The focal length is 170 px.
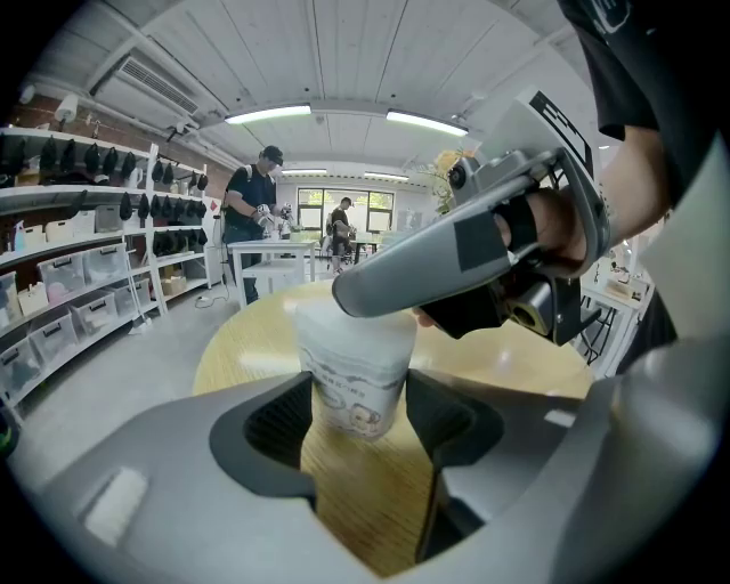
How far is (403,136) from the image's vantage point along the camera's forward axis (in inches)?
109.99

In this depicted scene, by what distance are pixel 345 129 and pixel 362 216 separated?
2.58 metres

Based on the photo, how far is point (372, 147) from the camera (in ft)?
11.21

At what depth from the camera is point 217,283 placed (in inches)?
105.02

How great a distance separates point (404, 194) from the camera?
5001 mm

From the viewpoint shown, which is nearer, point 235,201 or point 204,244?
point 235,201

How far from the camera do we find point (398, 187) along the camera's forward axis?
16.033 ft

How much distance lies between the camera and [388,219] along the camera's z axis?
5169mm

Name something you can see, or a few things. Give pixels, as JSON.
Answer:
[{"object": "cotton swab container", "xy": [351, 375]}]

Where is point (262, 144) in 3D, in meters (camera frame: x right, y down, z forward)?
(-2.255, -3.312, 2.913)

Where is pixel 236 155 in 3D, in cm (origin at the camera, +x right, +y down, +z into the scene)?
(-316.8, -338.3, 312.2)

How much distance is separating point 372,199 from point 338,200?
1.04 metres

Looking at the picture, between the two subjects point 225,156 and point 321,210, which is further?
point 321,210

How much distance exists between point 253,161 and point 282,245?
456.5 centimetres

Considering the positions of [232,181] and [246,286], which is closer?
[232,181]

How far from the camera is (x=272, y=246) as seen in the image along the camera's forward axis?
119.7 centimetres

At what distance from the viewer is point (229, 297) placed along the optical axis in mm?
2226

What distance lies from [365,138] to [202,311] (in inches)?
169.68
